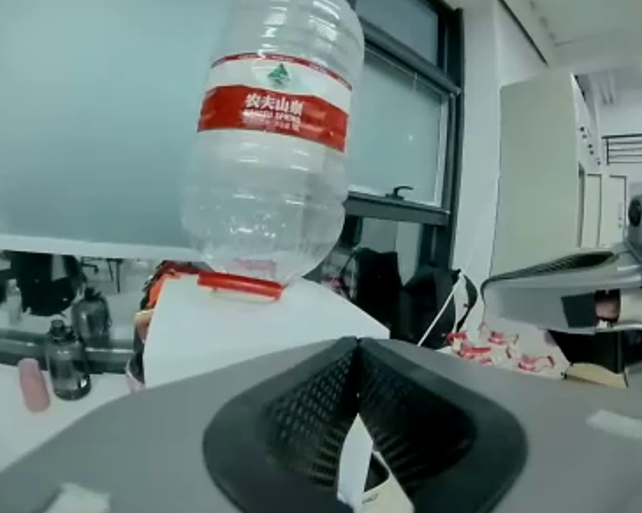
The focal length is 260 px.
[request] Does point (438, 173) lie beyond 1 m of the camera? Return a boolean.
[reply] True
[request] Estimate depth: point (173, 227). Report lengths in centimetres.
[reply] About 87.7 cm from the camera.
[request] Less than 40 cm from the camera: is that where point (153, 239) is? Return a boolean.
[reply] False
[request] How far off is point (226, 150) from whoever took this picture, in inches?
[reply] Approximately 11.0 in.
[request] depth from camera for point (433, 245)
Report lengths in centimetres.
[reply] Point (433, 245) sits about 153.1 cm away.
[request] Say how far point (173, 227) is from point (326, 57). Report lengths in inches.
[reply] 31.9 in
